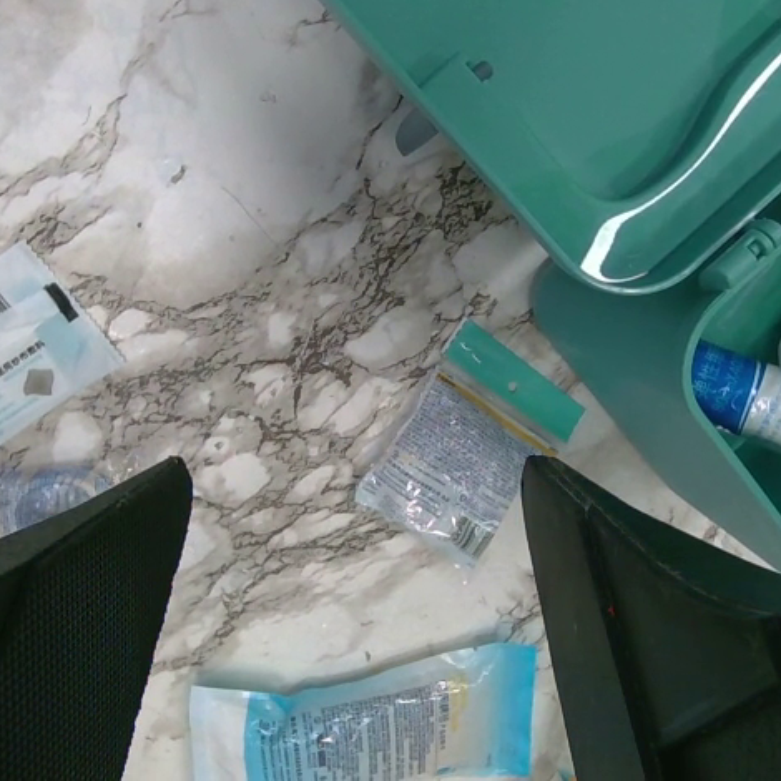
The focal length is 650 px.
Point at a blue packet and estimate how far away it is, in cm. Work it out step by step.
Location: (451, 713)
Edge pixels: (190, 718), (530, 709)
Span in the image = sqrt((530 - 190)**2 + (718 - 709)**2) = 340 px
Physical span ~ 17.2 cm
Distance from the camera = focal length * physical span / span in the image = 650 * 17.2 / 340 = 32.9 cm
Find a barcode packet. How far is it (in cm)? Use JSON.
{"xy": [0, 348], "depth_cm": 25.6}
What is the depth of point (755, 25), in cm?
18.5
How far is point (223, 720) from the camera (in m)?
0.30
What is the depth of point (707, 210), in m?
0.18
